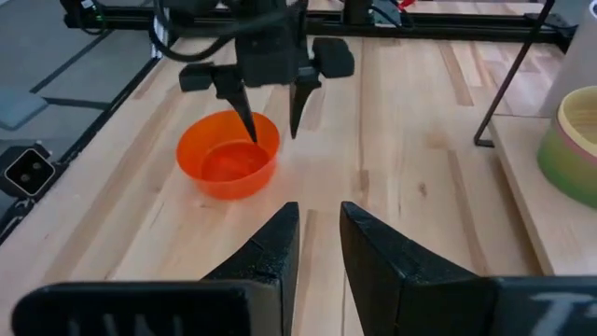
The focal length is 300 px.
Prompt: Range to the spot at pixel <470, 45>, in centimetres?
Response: 56.2 cm

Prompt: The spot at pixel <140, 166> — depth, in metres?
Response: 0.384 m

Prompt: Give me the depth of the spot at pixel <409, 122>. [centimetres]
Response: 42.4 cm

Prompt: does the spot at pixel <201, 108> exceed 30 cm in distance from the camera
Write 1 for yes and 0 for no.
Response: 1

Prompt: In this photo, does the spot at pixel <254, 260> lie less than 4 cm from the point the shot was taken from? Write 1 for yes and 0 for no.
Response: 0

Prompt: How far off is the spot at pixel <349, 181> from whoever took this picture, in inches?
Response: 14.1 in

